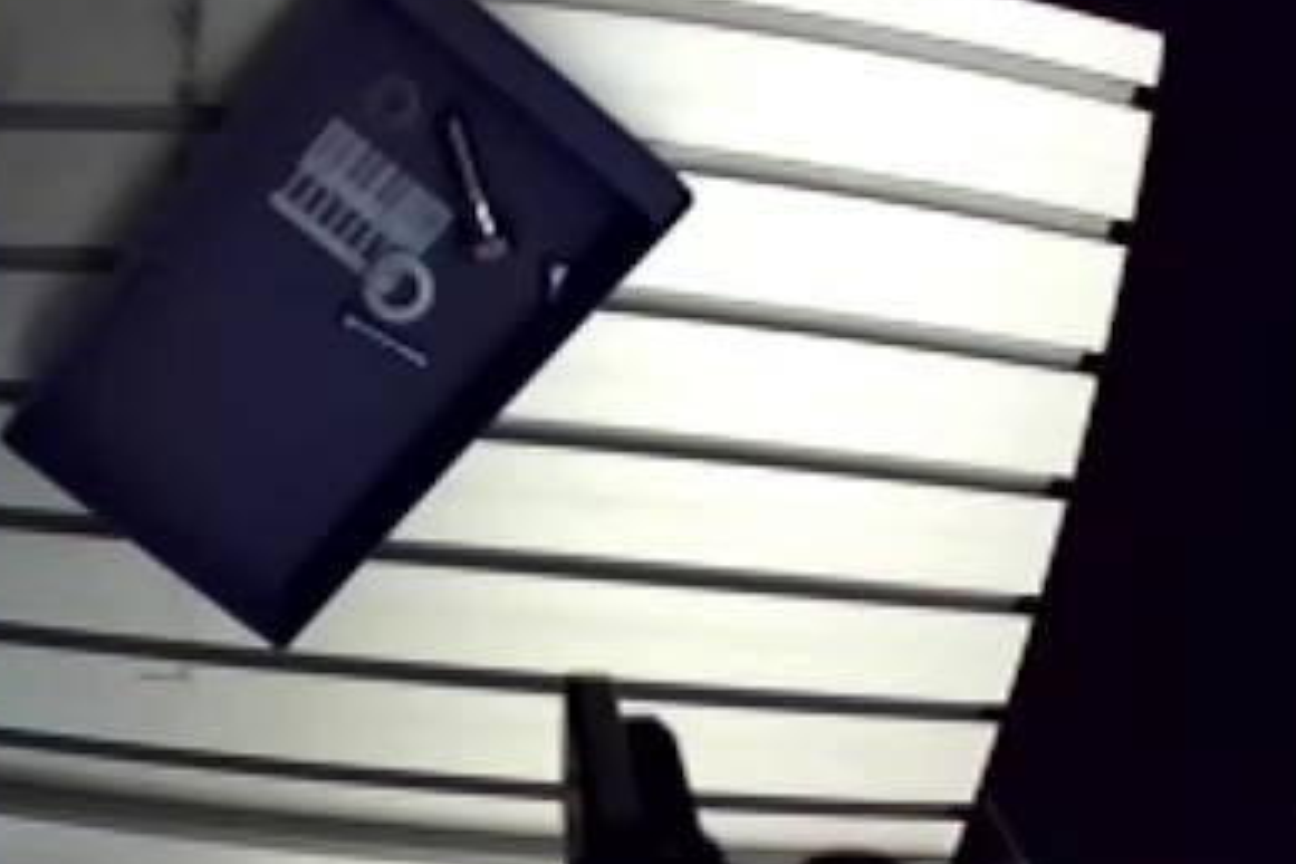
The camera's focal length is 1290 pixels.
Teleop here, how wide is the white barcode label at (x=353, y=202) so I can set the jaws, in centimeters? 4.9
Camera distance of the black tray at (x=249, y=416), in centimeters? 43.6
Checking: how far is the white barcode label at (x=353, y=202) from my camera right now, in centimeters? 40.3
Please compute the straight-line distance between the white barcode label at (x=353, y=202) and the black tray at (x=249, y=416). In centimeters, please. 8.3
